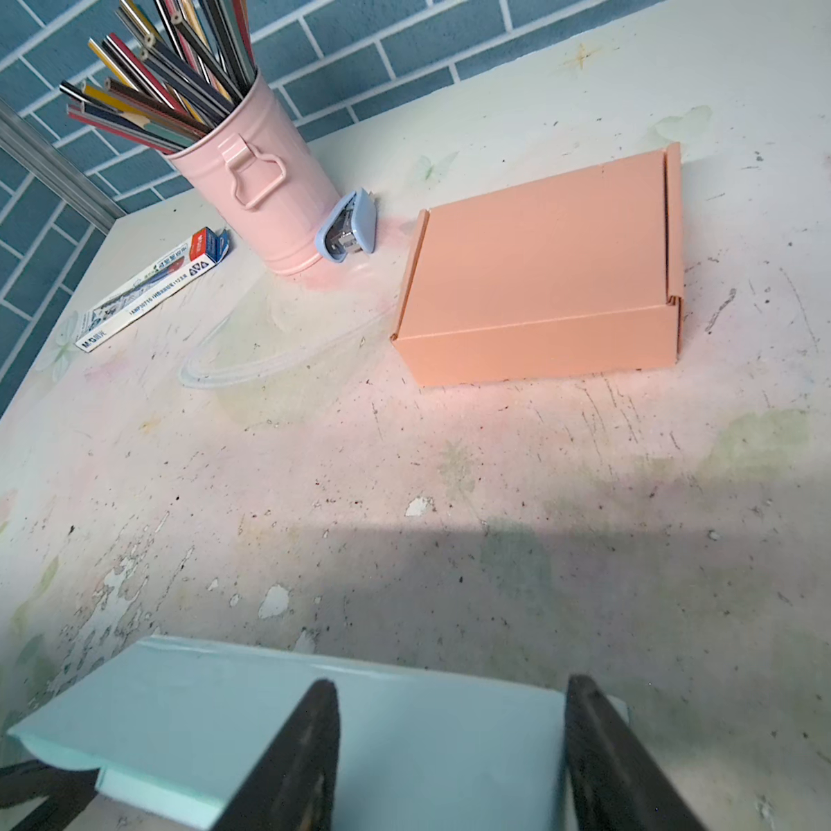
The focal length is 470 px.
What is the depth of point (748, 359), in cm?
22.7
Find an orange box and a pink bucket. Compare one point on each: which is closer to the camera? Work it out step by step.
Orange box: at (543, 266), depth ~ 24.8 cm
Pink bucket: at (252, 168), depth ~ 34.9 cm
Comparison: 24.8 < 34.9
Answer: orange box
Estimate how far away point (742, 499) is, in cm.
20.3
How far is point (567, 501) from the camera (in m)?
0.233
